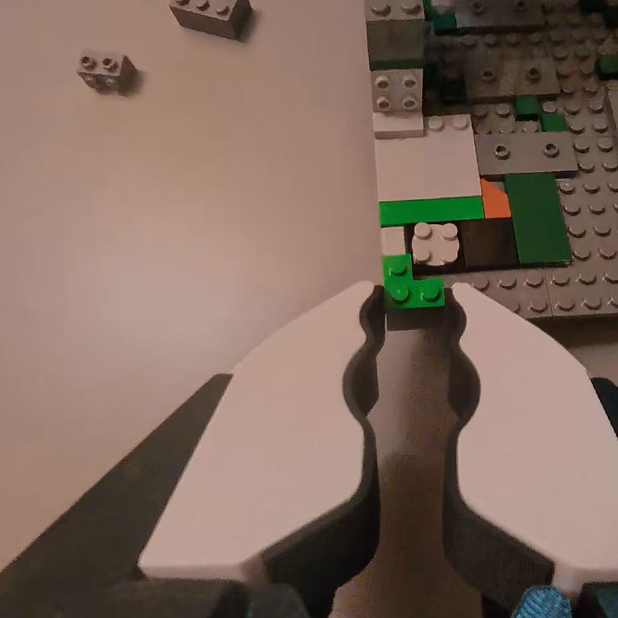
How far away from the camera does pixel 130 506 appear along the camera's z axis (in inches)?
2.96

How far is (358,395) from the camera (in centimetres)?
9.9

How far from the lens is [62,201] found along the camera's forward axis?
20.9cm

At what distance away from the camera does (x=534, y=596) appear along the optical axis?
0.05m

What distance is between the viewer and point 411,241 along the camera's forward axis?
0.15 meters

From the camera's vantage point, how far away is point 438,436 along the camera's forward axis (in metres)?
0.16

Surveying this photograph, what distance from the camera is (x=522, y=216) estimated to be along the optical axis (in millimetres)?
148
